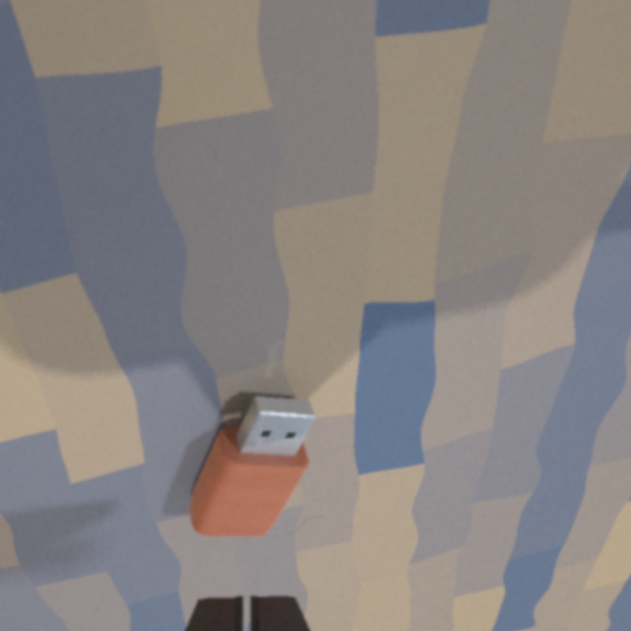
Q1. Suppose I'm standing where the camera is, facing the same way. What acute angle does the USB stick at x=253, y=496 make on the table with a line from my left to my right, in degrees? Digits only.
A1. 68

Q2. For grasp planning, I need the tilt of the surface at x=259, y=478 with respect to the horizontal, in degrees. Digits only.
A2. 0

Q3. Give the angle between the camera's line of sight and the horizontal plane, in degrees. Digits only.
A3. 45

